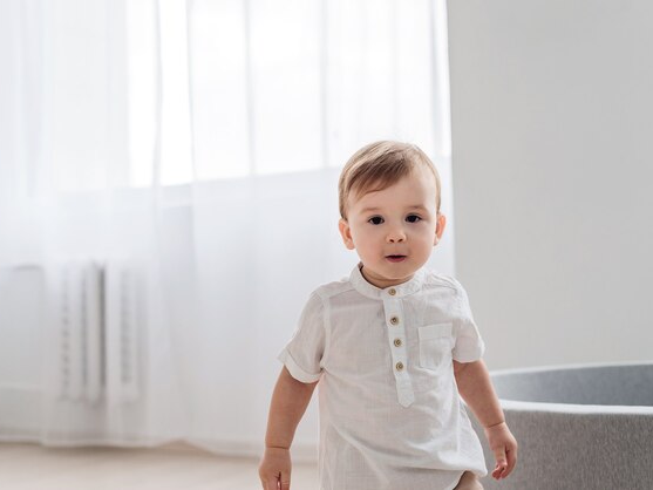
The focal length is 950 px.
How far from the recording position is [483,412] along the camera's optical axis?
3.59ft

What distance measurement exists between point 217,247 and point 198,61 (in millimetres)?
571

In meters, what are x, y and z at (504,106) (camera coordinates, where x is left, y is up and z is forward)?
(-0.38, 0.29, 2.03)

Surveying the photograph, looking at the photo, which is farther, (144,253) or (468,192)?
(144,253)

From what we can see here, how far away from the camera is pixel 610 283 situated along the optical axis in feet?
6.17

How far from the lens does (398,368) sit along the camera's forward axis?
39.6 inches

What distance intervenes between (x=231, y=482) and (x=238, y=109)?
1.09m

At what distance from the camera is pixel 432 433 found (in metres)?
1.01

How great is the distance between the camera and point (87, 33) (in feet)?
10.8

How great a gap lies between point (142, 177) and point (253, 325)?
29.3 inches

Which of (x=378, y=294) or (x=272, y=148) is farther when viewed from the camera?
(x=272, y=148)

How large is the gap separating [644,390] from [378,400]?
0.83m

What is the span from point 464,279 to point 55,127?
1.88 m

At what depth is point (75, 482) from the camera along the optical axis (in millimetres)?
2543

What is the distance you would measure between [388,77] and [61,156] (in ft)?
4.63

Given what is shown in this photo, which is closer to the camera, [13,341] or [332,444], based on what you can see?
[332,444]

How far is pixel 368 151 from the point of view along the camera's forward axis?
1.07 metres

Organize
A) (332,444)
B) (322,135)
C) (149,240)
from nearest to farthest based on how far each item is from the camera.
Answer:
(332,444), (322,135), (149,240)

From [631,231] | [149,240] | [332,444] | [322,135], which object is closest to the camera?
[332,444]

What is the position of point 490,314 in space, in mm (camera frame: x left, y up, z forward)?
(-347, -147, 2019)

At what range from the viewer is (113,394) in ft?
10.3

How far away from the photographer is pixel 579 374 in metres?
1.68

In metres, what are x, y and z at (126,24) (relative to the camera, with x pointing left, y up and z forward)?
(0.67, 0.74, 3.18)
